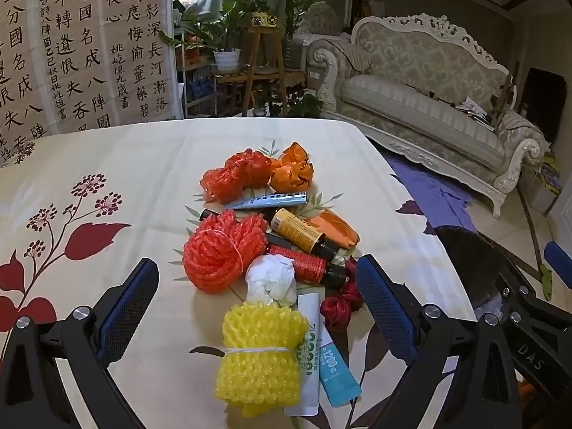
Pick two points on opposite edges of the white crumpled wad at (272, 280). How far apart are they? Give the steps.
Real size ≈ 3.6 cm
Edges: (245, 280), (295, 280)
Apparent size = 295 - 245 = 50 px
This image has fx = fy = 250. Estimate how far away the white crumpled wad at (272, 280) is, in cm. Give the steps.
Depth = focal length * real size / apparent size = 250 * 3.6 / 50 = 18.0 cm
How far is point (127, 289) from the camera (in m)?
0.08
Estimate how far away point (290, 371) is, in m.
0.11
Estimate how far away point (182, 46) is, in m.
1.17
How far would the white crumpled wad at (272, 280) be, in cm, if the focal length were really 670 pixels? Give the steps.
Depth = focal length * real size / apparent size = 670 * 3.6 / 50 = 48.2 cm
